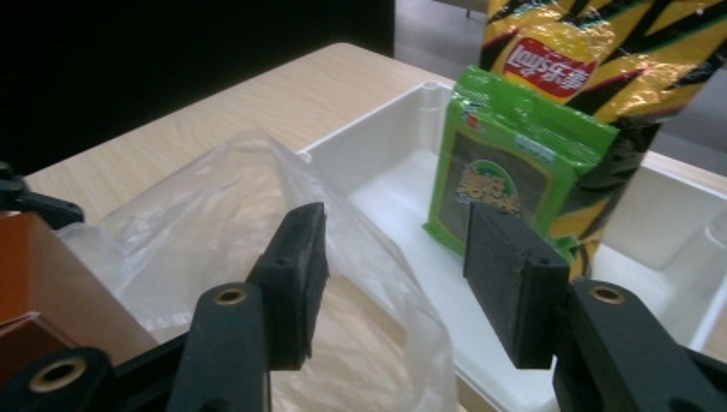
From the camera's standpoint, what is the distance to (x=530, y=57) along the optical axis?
0.834 ft

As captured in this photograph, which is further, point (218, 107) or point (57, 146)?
point (57, 146)

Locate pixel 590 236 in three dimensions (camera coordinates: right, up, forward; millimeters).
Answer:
(167, -22, 273)

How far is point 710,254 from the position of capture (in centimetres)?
26.4

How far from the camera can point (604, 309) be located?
6.2 centimetres

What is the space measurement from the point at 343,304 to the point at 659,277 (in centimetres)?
26.3

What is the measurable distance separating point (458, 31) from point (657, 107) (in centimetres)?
240.5

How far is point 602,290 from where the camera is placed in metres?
0.068

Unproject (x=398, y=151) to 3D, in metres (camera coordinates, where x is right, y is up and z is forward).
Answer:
(0.040, 0.062, 0.422)

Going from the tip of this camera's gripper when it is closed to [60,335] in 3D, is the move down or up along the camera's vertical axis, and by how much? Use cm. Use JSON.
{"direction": "down", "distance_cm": 3.3}

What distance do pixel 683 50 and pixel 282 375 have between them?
0.315 meters

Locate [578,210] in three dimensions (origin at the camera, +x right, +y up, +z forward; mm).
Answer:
(149, -3, 257)

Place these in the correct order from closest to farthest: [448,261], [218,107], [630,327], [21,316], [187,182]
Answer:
1. [630,327]
2. [21,316]
3. [187,182]
4. [448,261]
5. [218,107]

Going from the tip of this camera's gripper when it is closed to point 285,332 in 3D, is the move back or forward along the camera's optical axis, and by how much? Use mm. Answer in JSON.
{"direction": "back", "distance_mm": 40}

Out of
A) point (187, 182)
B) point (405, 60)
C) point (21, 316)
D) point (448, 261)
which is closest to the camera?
point (21, 316)

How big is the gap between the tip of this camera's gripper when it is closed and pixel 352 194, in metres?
0.286

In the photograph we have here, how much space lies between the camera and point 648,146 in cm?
23.6

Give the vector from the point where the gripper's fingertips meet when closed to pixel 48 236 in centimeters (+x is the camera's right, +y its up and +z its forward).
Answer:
(-12.8, -0.5, 2.8)

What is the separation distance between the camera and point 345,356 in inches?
10.99

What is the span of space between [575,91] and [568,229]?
0.096 metres

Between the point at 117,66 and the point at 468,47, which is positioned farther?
the point at 468,47

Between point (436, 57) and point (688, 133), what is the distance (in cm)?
120.9

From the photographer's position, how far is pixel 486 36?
0.279 meters

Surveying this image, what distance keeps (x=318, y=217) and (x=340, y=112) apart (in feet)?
1.491

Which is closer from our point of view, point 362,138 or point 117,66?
point 362,138

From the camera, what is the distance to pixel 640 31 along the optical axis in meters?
0.208

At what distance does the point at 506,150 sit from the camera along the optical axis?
251 millimetres
